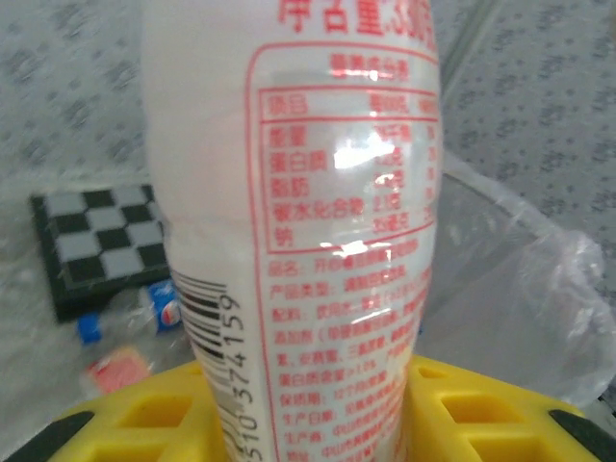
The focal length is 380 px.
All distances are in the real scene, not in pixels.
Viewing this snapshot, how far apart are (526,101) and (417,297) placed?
0.818 metres

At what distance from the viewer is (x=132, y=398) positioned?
68 mm

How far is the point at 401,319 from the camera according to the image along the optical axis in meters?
0.062

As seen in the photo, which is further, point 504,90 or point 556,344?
point 504,90

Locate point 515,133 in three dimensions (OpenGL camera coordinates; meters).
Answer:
(0.408, 0.198, -0.754)

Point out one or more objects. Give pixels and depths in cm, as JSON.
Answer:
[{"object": "blue-capped bottle", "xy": [164, 307], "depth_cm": 41.9}]

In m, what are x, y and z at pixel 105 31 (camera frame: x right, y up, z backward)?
(-0.272, 0.263, -0.490)

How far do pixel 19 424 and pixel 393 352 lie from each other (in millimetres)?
436

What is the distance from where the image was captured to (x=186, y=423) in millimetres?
60

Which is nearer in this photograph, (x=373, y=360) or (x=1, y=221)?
(x=373, y=360)

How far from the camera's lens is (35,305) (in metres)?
0.429

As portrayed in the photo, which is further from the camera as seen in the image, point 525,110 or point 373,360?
point 525,110

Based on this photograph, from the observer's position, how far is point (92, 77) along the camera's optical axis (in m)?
0.521

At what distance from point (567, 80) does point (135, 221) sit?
0.758 m

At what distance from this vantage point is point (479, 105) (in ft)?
2.641

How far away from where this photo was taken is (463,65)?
0.821m

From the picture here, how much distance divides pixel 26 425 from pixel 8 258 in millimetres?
212

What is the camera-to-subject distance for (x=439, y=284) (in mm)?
423
